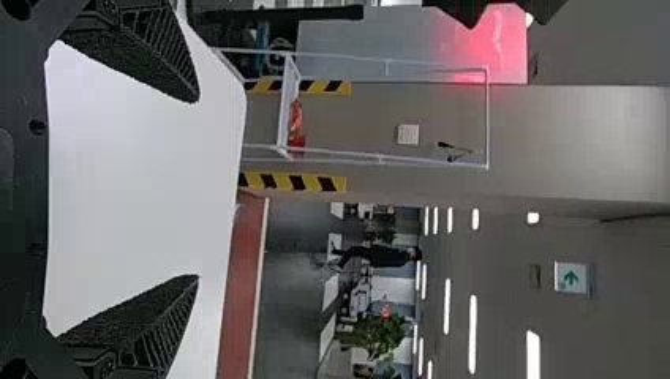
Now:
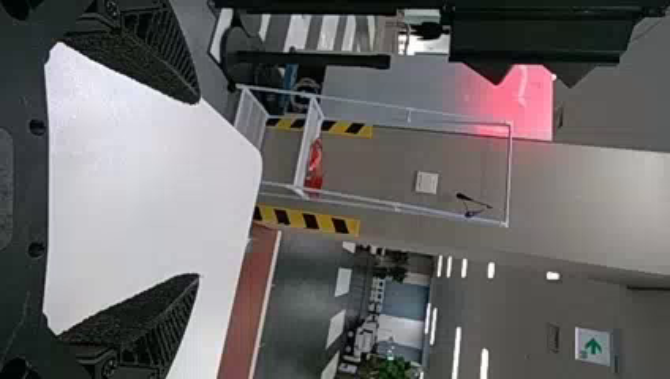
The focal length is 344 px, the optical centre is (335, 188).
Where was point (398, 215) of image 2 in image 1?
[383, 168]
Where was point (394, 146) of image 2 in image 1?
[373, 100]
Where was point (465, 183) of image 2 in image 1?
[445, 132]
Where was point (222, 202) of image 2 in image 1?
[210, 131]
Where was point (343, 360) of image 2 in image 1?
[340, 321]
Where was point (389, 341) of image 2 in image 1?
[383, 300]
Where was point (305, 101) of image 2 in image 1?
[281, 62]
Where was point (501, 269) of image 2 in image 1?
[485, 216]
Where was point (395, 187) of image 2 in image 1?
[378, 141]
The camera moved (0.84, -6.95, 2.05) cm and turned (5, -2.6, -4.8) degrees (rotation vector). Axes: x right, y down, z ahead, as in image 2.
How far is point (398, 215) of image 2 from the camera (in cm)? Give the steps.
In image 1: (383, 168)
Lens distortion: small
Without the rotation = (383, 168) rotated by (-5, 2.6, 4.8) degrees = (399, 203)
Parallax in y = 203 − 215 = -12 px
Pixels from centre = 203 − 188 = 15 px
Depth = (focal length × move down − pixels from centre × move ahead) / parallax = (344 × (-6.95) − 15 × 2.05) / (-12) = (-2390.8 − 30.75) / (-12) = -2421.55 / (-12) = 201.8 cm
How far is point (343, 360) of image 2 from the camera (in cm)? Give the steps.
In image 1: (340, 321)
Lens distortion: small
Without the rotation = (340, 321) rotated by (-5, 2.6, 4.8) degrees = (343, 358)
Parallax in y = 358 − 360 = -2 px, too small to triangulate
Depth ≈ 865.9 cm
